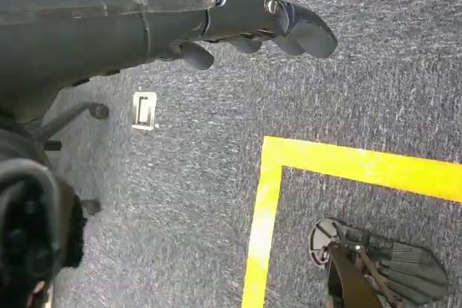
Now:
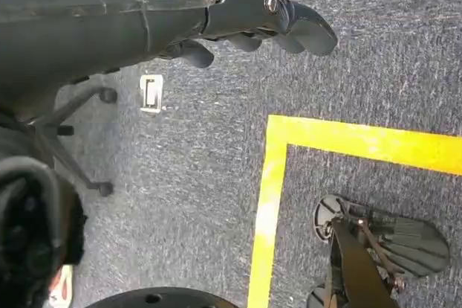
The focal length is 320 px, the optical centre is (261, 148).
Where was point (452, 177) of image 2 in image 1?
[449, 203]
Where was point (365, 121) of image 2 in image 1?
[362, 145]
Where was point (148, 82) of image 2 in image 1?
[141, 99]
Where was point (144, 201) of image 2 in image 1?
[132, 221]
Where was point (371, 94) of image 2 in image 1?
[368, 118]
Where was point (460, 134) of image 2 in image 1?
[456, 160]
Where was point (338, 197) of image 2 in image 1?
[334, 221]
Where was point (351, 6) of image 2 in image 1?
[348, 31]
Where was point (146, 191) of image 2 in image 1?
[135, 210]
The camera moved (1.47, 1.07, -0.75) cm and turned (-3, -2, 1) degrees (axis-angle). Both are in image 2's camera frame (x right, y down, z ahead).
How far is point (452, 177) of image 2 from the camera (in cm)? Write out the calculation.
Same point in image 1: (449, 203)
Lens distortion: small
Corrected for the turn = (449, 203) rotated by (3, 2, -1) degrees = (464, 183)
Disparity in x = 464 - 452 = 12 px
Pixels from centre = 464 - 261 = 203 px
Depth = (focal length * move right - pixels from centre * move ahead) / disparity = (320 * 1.47 - 203 * (-0.75)) / 12 = (470.4 - (-152.25)) / 12 = 622.65 / 12 = 51.9 cm
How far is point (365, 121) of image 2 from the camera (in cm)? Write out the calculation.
Same point in image 1: (362, 145)
Lens distortion: small
Corrected for the turn = (362, 145) rotated by (3, 2, -1) degrees = (374, 126)
Disparity in x = 374 - 365 = 9 px, too small to triangulate
Depth ≈ 60.6 cm
